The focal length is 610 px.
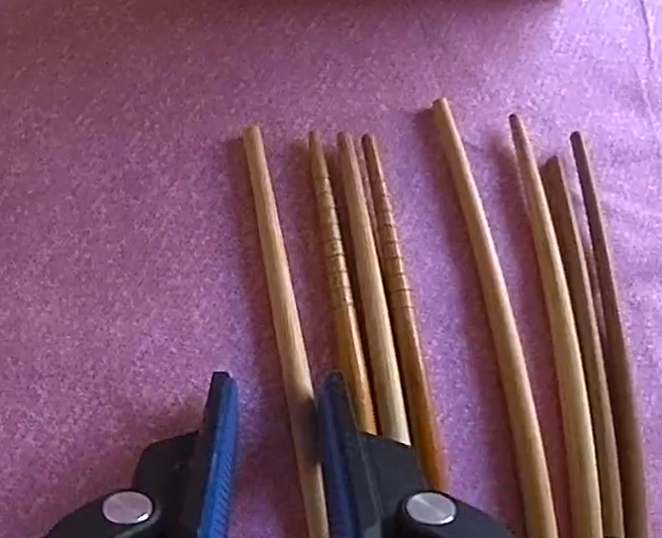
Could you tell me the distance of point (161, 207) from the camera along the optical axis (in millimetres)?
139

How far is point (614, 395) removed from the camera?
5.68 inches

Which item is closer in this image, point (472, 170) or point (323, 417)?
point (323, 417)

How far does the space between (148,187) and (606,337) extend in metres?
0.122

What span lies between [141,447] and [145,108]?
0.082 m

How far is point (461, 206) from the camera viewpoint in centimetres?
14.9

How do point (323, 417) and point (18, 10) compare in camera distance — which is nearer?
point (323, 417)

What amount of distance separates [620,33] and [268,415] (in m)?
0.162

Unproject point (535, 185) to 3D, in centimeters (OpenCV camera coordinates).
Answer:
(5.3, -2.1, 15.1)

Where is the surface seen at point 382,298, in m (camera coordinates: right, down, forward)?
(0.012, 0.007, 0.140)

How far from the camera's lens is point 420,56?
15.9 centimetres

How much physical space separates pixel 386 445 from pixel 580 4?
0.157 meters

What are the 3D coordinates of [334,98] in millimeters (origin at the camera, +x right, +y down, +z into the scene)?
(1, -43, 152)

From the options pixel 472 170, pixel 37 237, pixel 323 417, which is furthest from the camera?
pixel 472 170

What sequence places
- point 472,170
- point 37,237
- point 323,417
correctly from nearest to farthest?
point 323,417, point 37,237, point 472,170

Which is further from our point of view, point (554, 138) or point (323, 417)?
point (554, 138)

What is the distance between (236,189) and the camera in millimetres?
143

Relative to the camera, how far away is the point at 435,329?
0.467 ft

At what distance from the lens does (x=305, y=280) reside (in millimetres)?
140

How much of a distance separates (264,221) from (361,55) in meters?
0.054

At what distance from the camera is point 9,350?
0.411 feet

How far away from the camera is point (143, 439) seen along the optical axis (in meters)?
0.126

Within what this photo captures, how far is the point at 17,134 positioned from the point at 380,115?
0.093m
